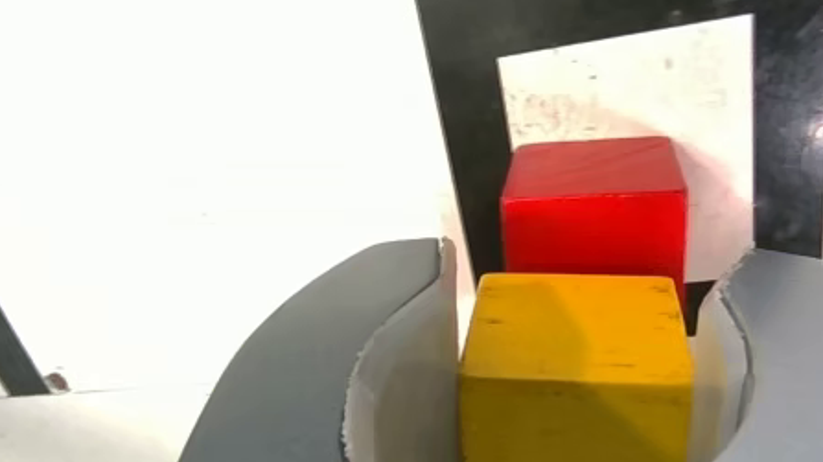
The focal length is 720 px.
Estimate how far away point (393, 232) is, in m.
0.213
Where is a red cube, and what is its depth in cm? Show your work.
Position in the image: (591, 205)
Edges: (501, 218), (685, 218)
Apparent size = 685 - 501 = 184 px
True size: about 4.0 cm
Distance from the camera = focal length * true size / apparent size = 720 * 4.0 / 184 = 15.7 cm
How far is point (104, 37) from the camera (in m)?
0.196
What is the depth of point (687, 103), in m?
0.181
